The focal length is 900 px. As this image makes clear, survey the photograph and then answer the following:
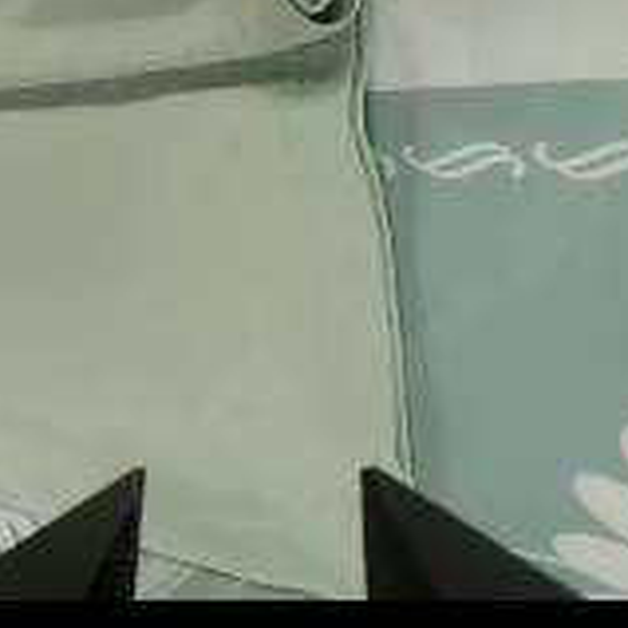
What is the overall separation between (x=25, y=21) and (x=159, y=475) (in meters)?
0.164

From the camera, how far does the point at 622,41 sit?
0.213 metres

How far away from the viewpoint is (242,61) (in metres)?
0.258

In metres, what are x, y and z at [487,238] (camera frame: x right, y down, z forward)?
(0.046, -0.020, 0.244)

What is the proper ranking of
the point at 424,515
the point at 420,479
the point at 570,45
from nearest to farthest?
the point at 424,515
the point at 570,45
the point at 420,479

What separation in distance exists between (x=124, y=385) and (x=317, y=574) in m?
0.095

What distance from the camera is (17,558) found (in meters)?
0.141

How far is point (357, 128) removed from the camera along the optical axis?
0.250 metres

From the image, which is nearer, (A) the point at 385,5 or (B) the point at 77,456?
(A) the point at 385,5

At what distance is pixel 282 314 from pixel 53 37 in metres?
0.115

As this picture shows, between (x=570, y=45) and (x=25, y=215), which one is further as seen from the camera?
(x=25, y=215)

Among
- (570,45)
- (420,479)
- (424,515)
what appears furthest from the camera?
(420,479)

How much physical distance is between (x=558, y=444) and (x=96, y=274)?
0.528 ft

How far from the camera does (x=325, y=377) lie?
0.927ft

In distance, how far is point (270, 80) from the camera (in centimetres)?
25.6

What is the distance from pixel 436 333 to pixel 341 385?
0.122ft

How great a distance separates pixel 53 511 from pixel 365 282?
0.596 ft

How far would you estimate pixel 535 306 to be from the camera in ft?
0.802

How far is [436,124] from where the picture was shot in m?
0.239

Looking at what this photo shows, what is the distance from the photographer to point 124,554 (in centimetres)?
16.8

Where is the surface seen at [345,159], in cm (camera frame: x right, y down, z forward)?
(0.9, -4.3, 25.4)

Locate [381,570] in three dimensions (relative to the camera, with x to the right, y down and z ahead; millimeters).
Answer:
(13, 51, 179)
